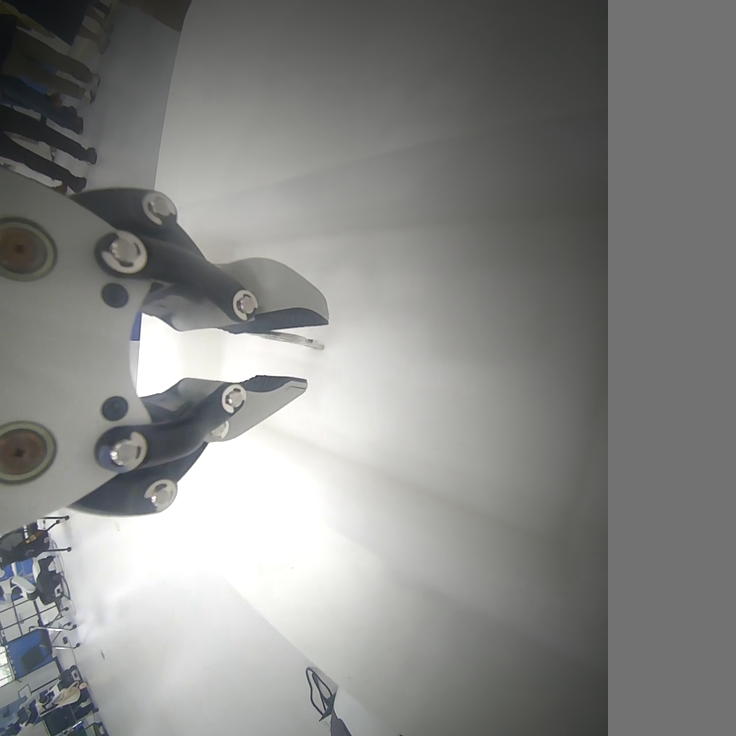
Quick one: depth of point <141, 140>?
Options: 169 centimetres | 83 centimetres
169 centimetres
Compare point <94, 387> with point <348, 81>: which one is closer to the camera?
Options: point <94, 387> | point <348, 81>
point <94, 387>
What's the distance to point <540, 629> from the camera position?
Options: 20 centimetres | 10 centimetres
10 centimetres
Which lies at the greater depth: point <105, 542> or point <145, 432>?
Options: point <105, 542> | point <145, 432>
point <105, 542>
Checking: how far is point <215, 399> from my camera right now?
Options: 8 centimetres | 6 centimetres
8 centimetres
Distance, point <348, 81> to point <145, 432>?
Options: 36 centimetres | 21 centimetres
21 centimetres
